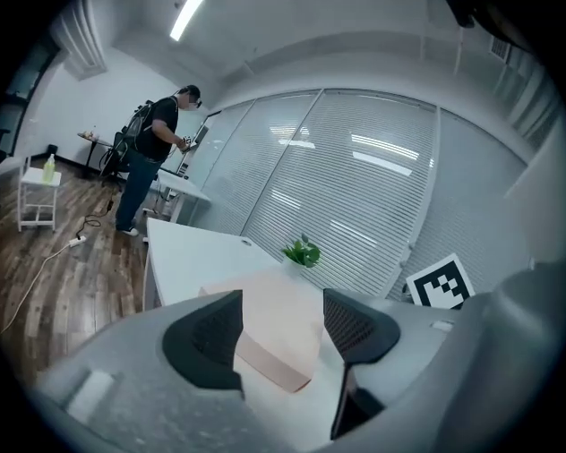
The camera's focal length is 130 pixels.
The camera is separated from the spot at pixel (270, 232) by one hundred one centimetres.
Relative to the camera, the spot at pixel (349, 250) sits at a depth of seventy-two centimetres.
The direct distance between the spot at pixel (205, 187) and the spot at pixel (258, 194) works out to one hundred four centimetres.
